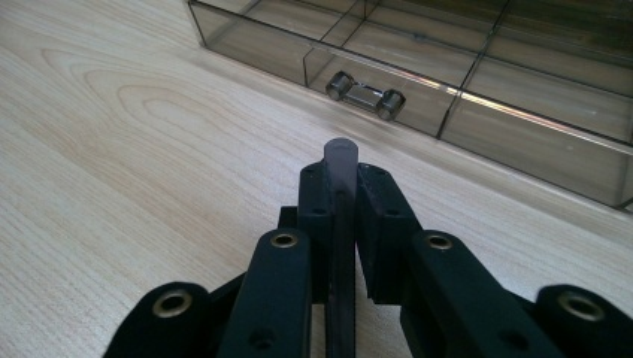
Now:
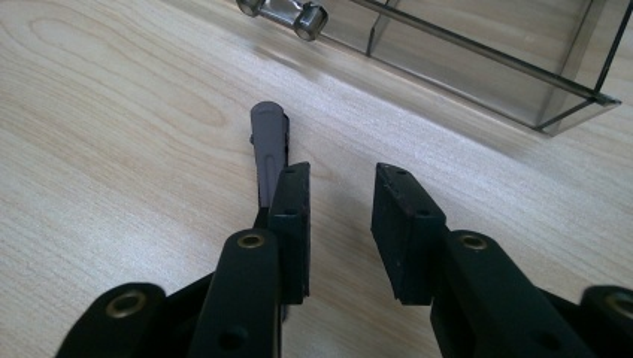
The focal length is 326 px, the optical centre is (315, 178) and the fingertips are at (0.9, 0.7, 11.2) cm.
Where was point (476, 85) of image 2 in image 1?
[546, 167]
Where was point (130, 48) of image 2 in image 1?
[224, 123]
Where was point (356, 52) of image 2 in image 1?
[426, 135]
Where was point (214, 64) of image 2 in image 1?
[297, 139]
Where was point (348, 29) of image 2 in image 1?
[418, 116]
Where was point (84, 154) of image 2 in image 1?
[168, 206]
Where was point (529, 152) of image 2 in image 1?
[617, 231]
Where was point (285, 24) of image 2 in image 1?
[368, 106]
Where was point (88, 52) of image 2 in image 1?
[187, 124]
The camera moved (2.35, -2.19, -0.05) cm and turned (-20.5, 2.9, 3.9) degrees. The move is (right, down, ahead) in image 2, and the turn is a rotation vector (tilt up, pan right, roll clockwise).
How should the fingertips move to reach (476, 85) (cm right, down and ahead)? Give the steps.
Same point in image 1: (546, 167)
Lens distortion: small
With the camera's turn undone = (546, 167) rotated by (20.5, -2.9, -3.9) degrees = (535, 29)
Parallax in x = 535 - 476 = 59 px
Pixels from centre = 535 - 315 = 220 px
Depth = (focal length * move right - pixels from centre * move ahead) / parallax = (326 * 2.35 - 220 * (-0.05)) / 59 = (766.1 - (-11)) / 59 = 777.1 / 59 = 13.2 cm
Right of the camera = (x - centre x) * depth / focal length = (476 - 315) * 13.2 / 326 = 6.5 cm
Down from the camera = (y - centre y) * depth / focal length = (85 - 178) * 13.2 / 326 = -3.8 cm
Offset = (right, down, depth) - fingertips = (6.5, -3.8, 13.2) - (0.9, 0.7, 11.2) = (5.6, -4.5, 2.0) cm
Would the fingertips close on that exact spot? no
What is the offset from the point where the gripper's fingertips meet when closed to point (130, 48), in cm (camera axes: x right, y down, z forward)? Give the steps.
Same point in image 1: (224, 123)
Lens distortion: small
With the camera's turn undone = (224, 123) rotated by (20.5, -2.9, -3.9) degrees = (183, -5)
Parallax in x = 183 - 130 = 53 px
Pixels from centre = 183 - 315 = -132 px
Depth = (focal length * move right - pixels from centre * move ahead) / parallax = (326 * 2.35 - (-132) * (-0.05)) / 53 = (766.1 - 6.6) / 53 = 759.5 / 53 = 14.3 cm
Right of the camera = (x - centre x) * depth / focal length = (130 - 315) * 14.3 / 326 = -8.1 cm
Down from the camera = (y - centre y) * depth / focal length = (48 - 178) * 14.3 / 326 = -5.7 cm
Offset = (right, down, depth) - fingertips = (-8.1, -5.7, 14.3) - (0.9, 0.7, 11.2) = (-9.0, -6.4, 3.1) cm
Would the fingertips close on that exact spot? no
